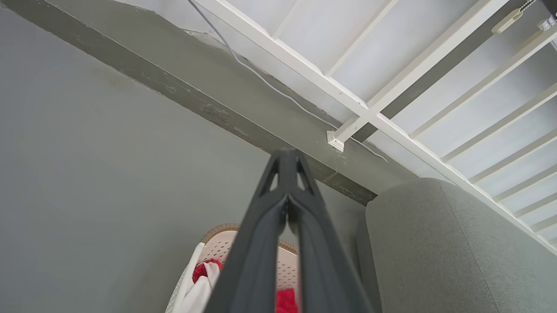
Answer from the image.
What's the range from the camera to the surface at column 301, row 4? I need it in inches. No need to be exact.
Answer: Approximately 25 in.
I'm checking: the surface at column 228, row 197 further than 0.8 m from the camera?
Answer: no
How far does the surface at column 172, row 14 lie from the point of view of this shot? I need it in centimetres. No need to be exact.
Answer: Its depth is about 81 cm.
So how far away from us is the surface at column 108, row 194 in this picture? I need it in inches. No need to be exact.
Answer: Maybe 19 in.
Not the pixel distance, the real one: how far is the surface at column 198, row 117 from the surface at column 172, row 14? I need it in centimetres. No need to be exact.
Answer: Roughly 38 cm in a straight line.
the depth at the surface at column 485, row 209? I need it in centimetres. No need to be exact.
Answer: Maybe 62 cm.
